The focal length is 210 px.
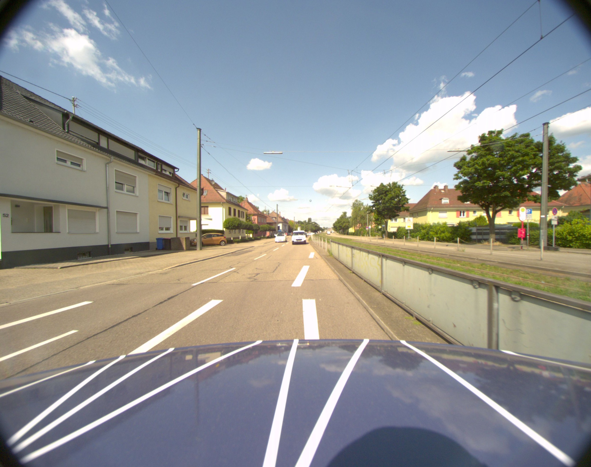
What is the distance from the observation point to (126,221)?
15.4 meters

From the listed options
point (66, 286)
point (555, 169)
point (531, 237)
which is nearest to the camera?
point (66, 286)

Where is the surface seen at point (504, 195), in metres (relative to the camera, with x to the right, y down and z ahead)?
(19.62, -3.84, 19.62)

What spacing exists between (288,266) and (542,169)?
2413 centimetres

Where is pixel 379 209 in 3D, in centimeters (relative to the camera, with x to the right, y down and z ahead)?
(1739, -545, 4369)

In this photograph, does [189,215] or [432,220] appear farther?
[432,220]

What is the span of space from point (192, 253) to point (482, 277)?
17.9 metres

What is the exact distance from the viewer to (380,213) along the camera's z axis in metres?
44.4

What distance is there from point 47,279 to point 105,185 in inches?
320

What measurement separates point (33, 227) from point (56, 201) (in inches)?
74.6

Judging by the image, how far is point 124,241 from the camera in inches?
596

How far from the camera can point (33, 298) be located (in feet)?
19.4

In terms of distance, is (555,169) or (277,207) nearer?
(555,169)

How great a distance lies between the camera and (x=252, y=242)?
32755 millimetres

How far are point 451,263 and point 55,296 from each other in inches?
646

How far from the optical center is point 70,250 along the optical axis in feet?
38.1

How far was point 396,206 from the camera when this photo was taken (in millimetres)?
43228

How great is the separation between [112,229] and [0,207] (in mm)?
5318

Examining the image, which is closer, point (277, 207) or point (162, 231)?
point (162, 231)

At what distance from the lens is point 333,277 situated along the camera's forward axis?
299 inches

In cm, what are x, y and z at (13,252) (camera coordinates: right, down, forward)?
(-1271, 76, 933)

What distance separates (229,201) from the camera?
38.1 meters

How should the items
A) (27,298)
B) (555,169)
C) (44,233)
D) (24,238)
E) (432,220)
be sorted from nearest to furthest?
(27,298), (24,238), (44,233), (555,169), (432,220)
